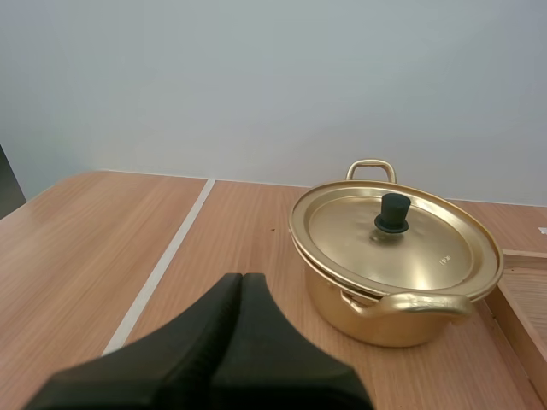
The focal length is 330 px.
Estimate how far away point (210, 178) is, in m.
0.50
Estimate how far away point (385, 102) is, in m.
0.42
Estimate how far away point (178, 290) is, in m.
0.30
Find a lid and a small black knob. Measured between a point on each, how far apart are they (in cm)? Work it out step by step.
Lid: pixel (385, 238), depth ≈ 26.0 cm
Small black knob: pixel (390, 221), depth ≈ 26.7 cm
Difference across the image ≈ 1.4 cm
Depth difference = 26.7 - 26.0 = 0.7 cm
Straight-line distance = √(difference across the image² + depth difference²) = √(1.4² + 0.7²) = 1.6 cm
